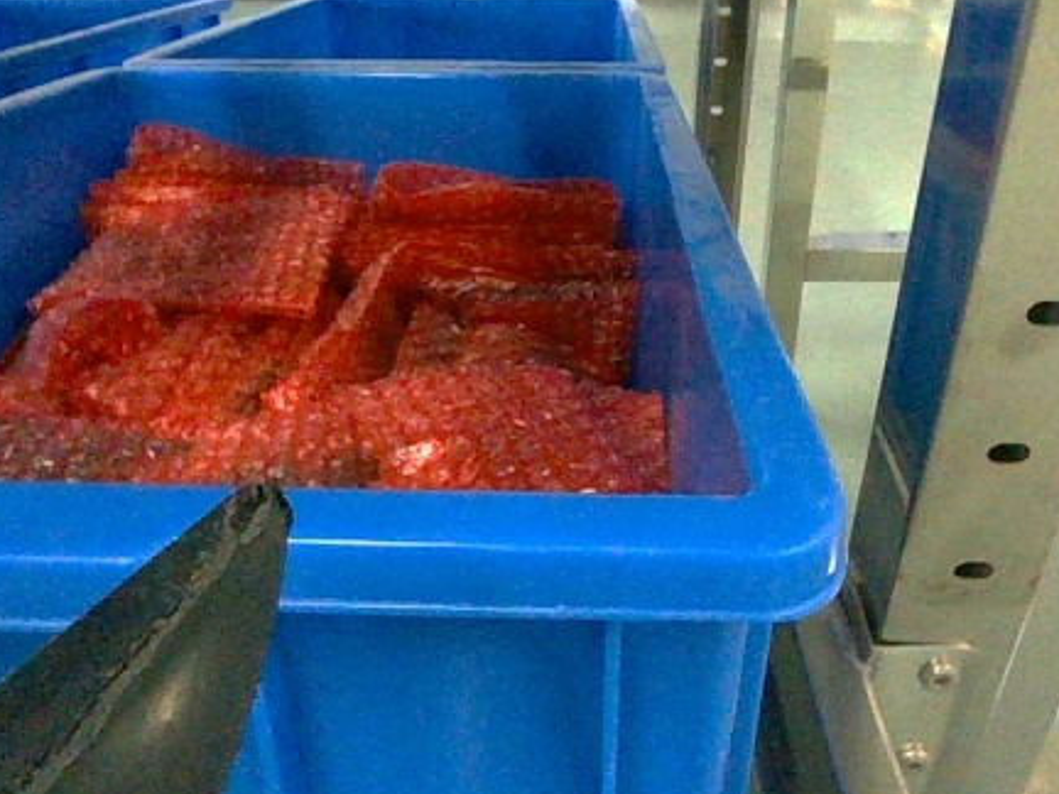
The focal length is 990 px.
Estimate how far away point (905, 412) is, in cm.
30.9
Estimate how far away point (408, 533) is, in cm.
17.0
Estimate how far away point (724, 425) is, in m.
0.222
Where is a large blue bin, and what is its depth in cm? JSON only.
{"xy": [466, 30], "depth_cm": 102.7}
